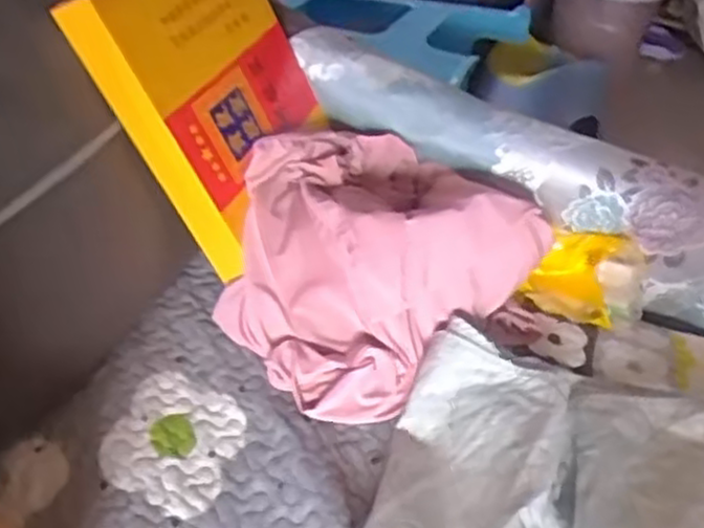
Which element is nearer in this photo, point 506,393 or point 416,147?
point 506,393

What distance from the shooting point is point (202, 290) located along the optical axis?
0.785m

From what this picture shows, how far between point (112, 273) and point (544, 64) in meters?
1.874

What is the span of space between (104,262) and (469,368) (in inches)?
13.02

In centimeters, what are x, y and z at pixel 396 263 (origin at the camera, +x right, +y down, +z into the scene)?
(3.7, 0.0, 65.6)

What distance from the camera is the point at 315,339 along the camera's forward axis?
0.693 metres

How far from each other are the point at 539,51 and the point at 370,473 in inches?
75.28

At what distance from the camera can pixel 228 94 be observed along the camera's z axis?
0.754m

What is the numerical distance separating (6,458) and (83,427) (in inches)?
2.36

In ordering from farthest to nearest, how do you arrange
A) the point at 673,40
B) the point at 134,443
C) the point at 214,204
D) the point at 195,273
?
the point at 673,40, the point at 195,273, the point at 214,204, the point at 134,443

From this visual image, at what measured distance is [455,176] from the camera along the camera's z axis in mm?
810

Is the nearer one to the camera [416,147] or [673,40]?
[416,147]

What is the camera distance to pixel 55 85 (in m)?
0.645

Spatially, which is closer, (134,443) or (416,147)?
(134,443)

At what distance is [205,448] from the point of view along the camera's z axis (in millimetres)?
632

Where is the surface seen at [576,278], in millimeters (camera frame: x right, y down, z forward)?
(222, 14, 782)

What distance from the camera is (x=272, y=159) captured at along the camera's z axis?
749 mm

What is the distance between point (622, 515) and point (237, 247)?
38.4cm

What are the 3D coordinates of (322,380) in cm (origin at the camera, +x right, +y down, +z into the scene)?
(-2.5, 9.7, 66.3)

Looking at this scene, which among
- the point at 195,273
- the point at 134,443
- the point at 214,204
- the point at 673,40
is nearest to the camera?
the point at 134,443

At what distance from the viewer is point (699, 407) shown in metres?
0.643

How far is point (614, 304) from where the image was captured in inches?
29.89

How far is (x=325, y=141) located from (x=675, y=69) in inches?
84.75
